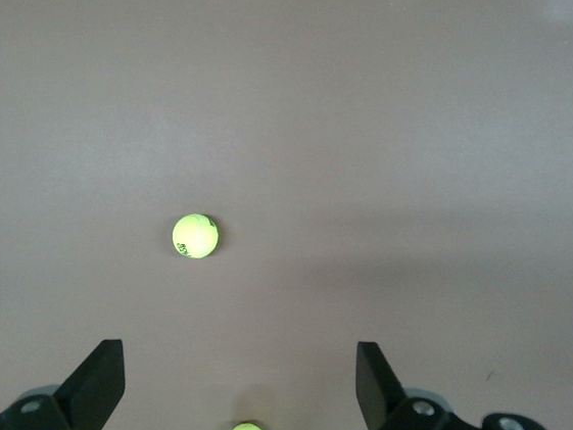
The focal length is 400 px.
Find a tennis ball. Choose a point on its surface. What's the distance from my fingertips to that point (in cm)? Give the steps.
Where the fingertips would meet: pixel (239, 364), depth ≈ 16.4 cm
Tennis ball: pixel (194, 231), depth ≈ 58.3 cm
Ahead = object depth - fingertip depth = 58.3 - 16.4 = 41.9 cm
Right of the fingertips ≈ -9.3 cm
Down from the fingertips ≈ -3.8 cm
Straight-line distance = √(ahead² + right² + down²) = √(41.9² + (-9.3)² + (-3.8)²) = 43.1 cm
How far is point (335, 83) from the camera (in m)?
0.619
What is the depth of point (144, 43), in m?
0.613
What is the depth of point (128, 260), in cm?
64.5
